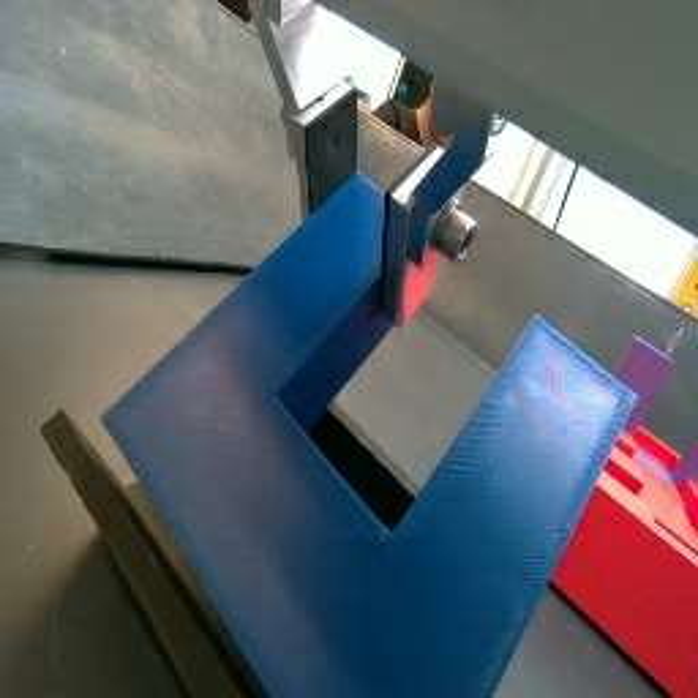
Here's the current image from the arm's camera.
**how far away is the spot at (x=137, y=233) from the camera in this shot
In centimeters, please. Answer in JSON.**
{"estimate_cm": 28.9}

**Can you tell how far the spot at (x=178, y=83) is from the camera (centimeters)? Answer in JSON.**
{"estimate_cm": 34.9}

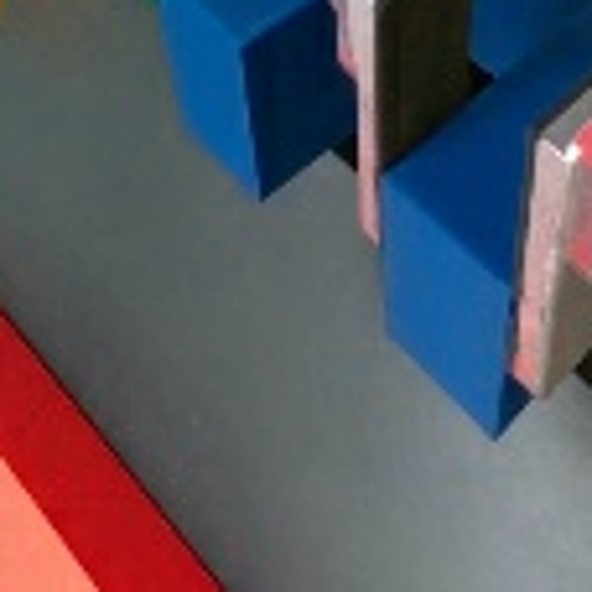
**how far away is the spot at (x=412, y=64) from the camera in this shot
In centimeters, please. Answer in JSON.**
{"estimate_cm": 15.3}

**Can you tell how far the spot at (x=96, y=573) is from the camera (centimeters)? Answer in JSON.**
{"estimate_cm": 25.3}

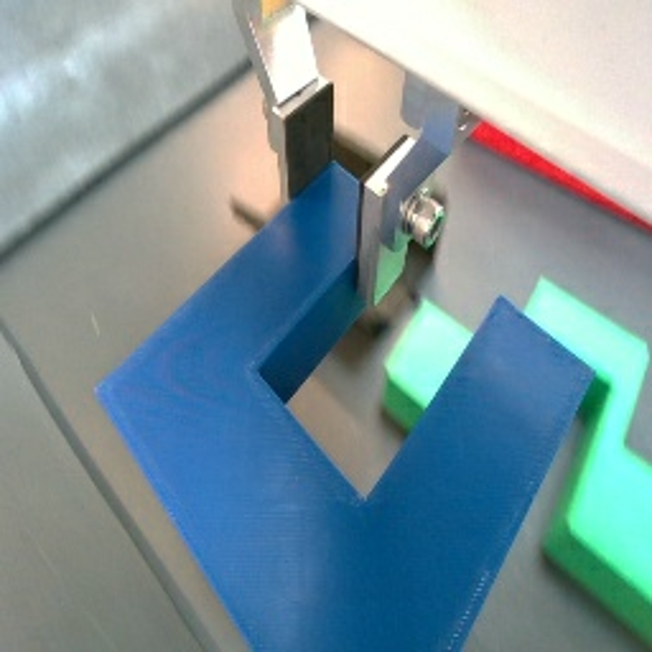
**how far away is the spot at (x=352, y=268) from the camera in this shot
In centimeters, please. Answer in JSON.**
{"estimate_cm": 13.1}

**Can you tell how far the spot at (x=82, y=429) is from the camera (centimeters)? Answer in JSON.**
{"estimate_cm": 24.5}

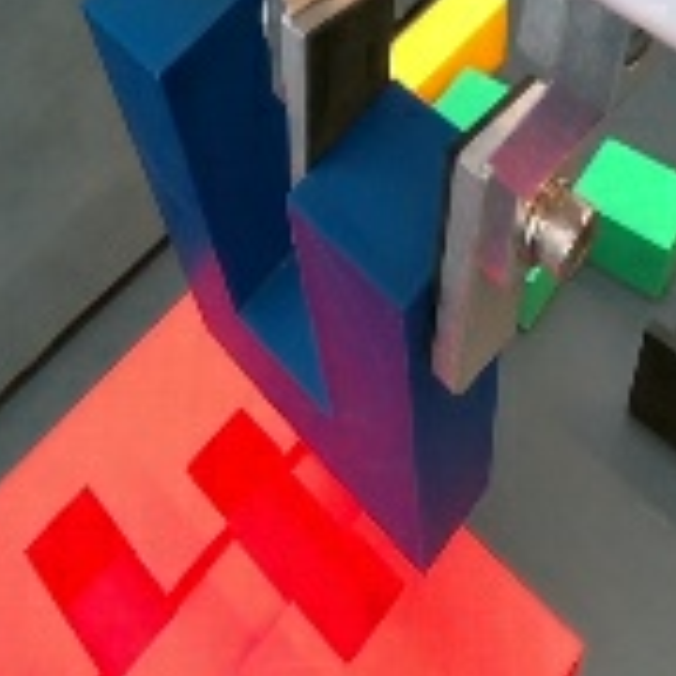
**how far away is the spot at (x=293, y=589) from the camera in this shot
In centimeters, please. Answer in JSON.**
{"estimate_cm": 32.9}

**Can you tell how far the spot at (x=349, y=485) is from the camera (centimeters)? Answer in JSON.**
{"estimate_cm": 21.8}

